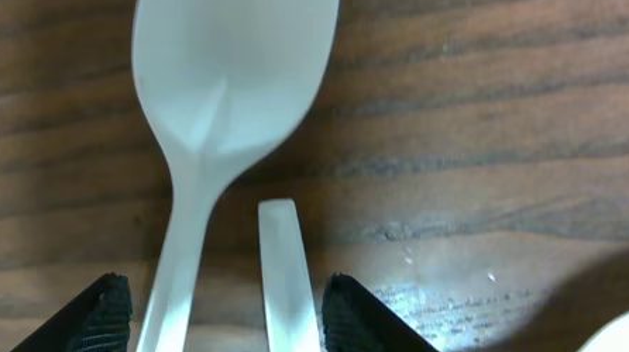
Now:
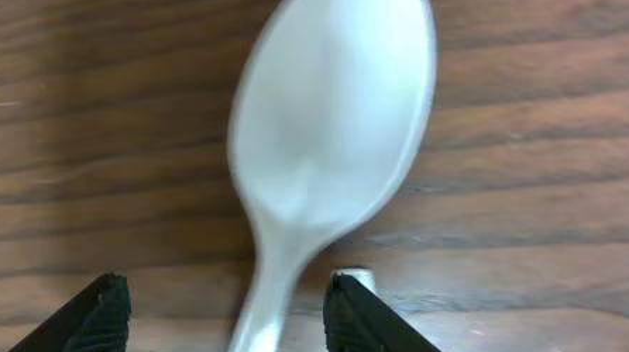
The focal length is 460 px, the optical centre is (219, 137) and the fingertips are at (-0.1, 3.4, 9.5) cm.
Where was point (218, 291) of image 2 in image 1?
[135, 231]
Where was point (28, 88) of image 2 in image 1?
out of view
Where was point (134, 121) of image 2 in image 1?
[34, 53]
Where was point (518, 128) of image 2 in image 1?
[449, 40]
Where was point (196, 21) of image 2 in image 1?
out of view
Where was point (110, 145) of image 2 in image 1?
[11, 80]
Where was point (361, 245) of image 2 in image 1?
[280, 175]
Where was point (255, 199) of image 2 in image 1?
[163, 130]
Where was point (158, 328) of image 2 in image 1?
[77, 275]
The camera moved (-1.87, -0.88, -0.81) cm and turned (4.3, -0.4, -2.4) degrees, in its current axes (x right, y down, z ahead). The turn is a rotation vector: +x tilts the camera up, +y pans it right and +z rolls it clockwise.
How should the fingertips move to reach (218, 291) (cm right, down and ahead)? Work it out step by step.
Match in image 1: (135, 231)
Lens distortion: small
Without the rotation = (135, 231) rotated by (-4.3, 0.4, 2.4) degrees = (132, 264)
Shift in x = 132 - 218 = -86 px
Pixels from centre = 132 - 219 = -87 px
Depth = (focal length · move right - pixels from centre · move ahead) / shift = (460 · (-1.87) - (-87) · (-0.81)) / (-86) = (-860.2 - 70.47) / (-86) = -930.67 / (-86) = 10.8 cm
Right of the camera = (x - centre x) · depth / focal length = (218 - 219) · 10.8 / 460 = 0.0 cm
Down from the camera = (y - centre y) · depth / focal length = (291 - 137) · 10.8 / 460 = 3.6 cm
Offset = (right, down, depth) - fingertips = (0.0, 3.6, 10.8) - (-0.1, 3.4, 9.5) = (0.1, 0.2, 1.3) cm
Would closing now pinch that exact spot? maybe
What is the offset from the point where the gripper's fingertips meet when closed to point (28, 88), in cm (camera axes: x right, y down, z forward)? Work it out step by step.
Match in image 1: out of view, so can't triangulate
Estimated depth ≈ 11.2 cm
Right of the camera = (x - centre x) · depth / focal length = (28 - 219) · 11.2 / 460 = -4.7 cm
Down from the camera = (y - centre y) · depth / focal length = (88 - 137) · 11.2 / 460 = -1.2 cm
Offset = (right, down, depth) - fingertips = (-4.7, -1.2, 11.2) - (-0.1, 3.4, 9.5) = (-4.6, -4.6, 1.7) cm
Would closing now pinch that exact spot? no
